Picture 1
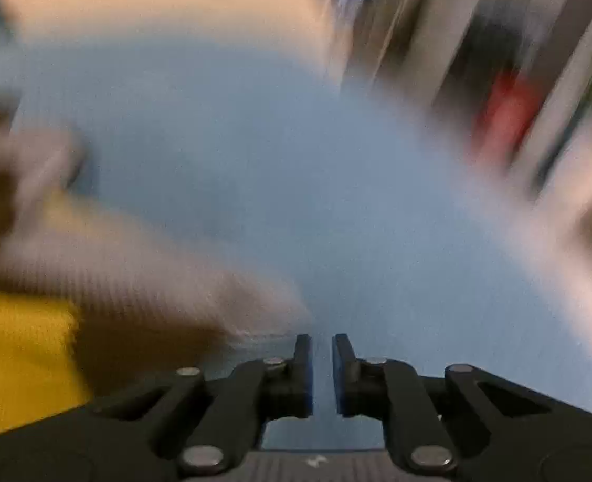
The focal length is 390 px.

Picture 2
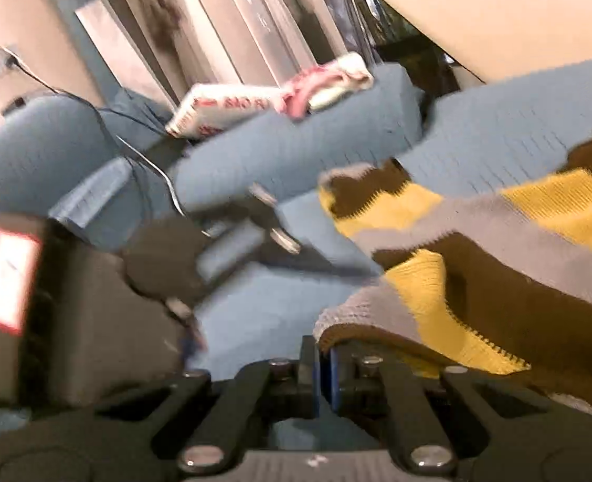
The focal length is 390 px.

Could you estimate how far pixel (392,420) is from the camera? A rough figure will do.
Pixel (392,420) sits about 7 centimeters away.
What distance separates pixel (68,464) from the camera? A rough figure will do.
That's 5 centimeters.
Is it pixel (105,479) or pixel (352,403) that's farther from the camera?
Pixel (352,403) lies farther out.
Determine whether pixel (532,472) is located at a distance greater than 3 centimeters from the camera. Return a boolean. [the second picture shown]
True
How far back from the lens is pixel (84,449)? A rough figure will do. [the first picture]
Approximately 6 centimeters.
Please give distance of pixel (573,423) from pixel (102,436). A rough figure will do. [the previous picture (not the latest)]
The distance is about 9 centimeters.
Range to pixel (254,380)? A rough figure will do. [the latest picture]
Somewhere near 9 centimeters.
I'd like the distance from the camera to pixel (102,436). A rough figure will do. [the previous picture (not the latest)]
6 centimeters, roughly.
